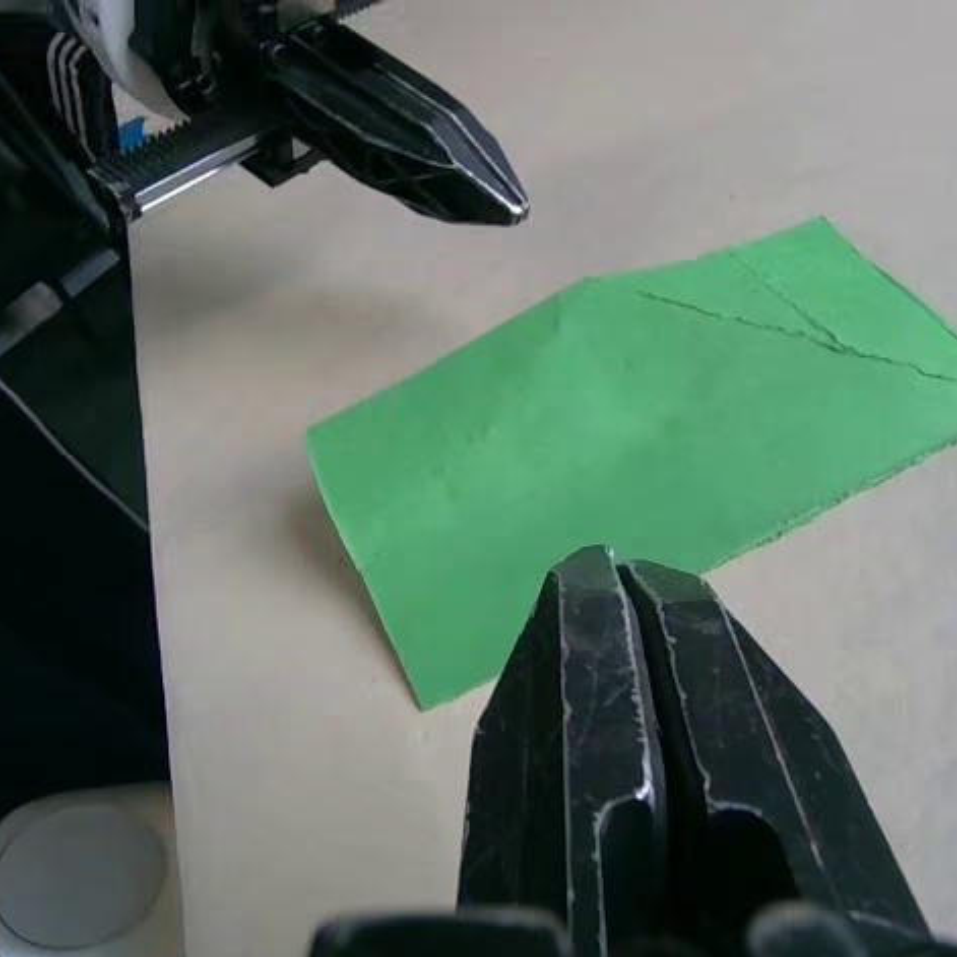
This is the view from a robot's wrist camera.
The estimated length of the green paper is 15.5 cm.
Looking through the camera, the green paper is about 19.8 cm away.
